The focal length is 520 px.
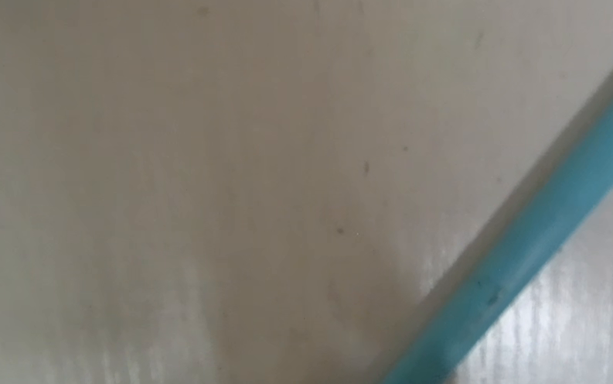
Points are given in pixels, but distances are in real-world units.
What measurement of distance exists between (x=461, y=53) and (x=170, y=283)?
5.9cm

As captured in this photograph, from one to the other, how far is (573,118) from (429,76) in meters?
0.024

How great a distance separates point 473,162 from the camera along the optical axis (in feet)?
0.264

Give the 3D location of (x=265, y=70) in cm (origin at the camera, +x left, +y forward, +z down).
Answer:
(0.6, 7.7, -1.7)

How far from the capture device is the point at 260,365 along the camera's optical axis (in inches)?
3.81

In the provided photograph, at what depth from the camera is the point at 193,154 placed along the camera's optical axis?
0.083 meters

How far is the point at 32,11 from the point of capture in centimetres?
7.6

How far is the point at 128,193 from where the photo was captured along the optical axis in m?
0.086

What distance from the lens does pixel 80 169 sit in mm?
85

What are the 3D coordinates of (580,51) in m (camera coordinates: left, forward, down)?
(-0.042, 0.072, -0.020)

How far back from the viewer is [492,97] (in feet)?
0.250

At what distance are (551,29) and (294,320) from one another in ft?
0.202

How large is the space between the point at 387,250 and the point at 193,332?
0.118ft

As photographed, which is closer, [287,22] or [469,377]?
[287,22]

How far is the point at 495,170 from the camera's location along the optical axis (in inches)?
3.18

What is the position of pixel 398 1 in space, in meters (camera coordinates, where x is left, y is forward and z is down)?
(-0.014, 0.072, -0.026)

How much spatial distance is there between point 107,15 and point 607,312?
0.308 feet

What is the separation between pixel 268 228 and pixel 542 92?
48 mm

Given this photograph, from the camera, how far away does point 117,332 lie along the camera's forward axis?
0.313 ft
